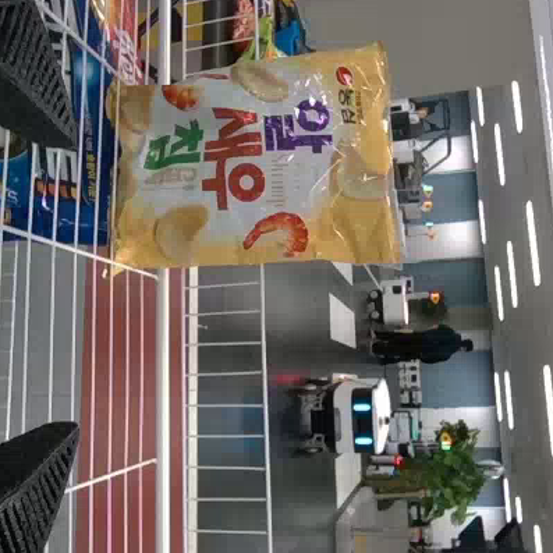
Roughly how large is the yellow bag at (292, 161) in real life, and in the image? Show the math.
Physical size ≈ 21.8 cm
Opposite edges: (120, 176), (392, 153)
Size in the image = √((392 - 120)² + (176 - 153)²) = 273 px
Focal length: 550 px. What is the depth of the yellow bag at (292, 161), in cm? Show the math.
Depth = focal length · physical size / size in the image = 550 · 21.8 / 273 = 43.9 cm
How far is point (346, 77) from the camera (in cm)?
43.7
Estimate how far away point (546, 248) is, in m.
5.893
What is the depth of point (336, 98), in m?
0.431
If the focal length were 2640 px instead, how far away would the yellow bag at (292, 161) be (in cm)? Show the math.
Depth = focal length · physical size / size in the image = 2640 · 21.8 / 273 = 210.8 cm
